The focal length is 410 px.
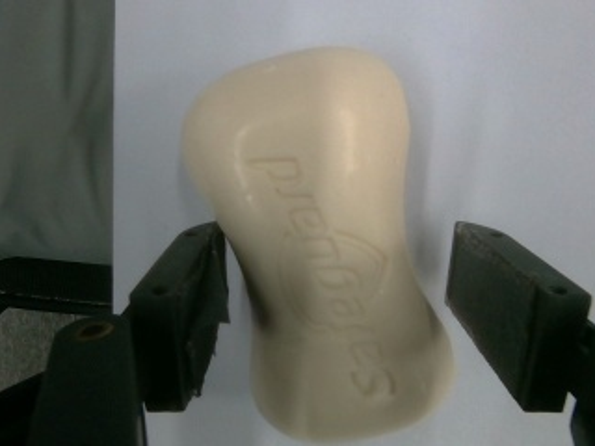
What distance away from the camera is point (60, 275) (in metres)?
0.271

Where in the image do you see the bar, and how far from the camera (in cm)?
[326, 242], 8.5 cm

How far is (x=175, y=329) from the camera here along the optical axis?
0.069 metres

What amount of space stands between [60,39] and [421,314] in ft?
0.557

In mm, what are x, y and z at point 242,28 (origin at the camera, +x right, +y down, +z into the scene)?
(-14, -50, 104)

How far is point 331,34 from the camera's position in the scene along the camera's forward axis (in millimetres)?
105

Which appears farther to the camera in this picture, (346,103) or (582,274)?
(582,274)

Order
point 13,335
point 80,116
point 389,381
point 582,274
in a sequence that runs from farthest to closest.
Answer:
point 13,335 → point 80,116 → point 582,274 → point 389,381

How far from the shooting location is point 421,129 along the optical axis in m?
0.111

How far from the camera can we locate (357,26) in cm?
10.5

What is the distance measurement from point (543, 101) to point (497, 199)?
0.029 metres

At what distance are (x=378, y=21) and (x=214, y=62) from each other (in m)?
0.044

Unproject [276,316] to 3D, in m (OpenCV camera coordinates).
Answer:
(-0.005, 0.021, 0.091)

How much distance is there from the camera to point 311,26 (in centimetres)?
10.1

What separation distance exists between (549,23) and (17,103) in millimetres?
189

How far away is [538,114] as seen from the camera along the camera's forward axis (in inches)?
4.27

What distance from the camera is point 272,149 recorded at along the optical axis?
8.2 centimetres

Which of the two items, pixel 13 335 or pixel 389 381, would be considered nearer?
pixel 389 381
